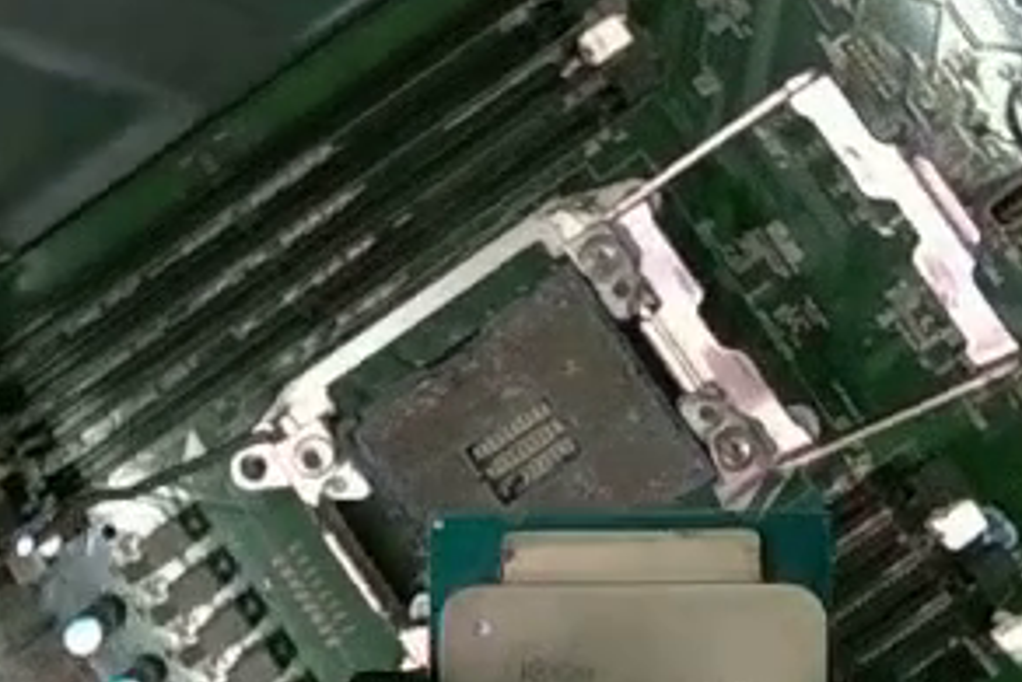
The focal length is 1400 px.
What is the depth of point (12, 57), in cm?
19.1
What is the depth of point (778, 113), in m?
0.282
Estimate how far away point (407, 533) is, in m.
0.275
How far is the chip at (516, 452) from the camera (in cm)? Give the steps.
Physical size ≈ 6.6 cm
Opposite edges: (368, 552), (642, 369)
Apparent size = √((642 - 368)² + (552 - 369)²) = 329 px
Depth = focal length · physical size / apparent size = 1400 · 6.6 / 329 = 28.1 cm
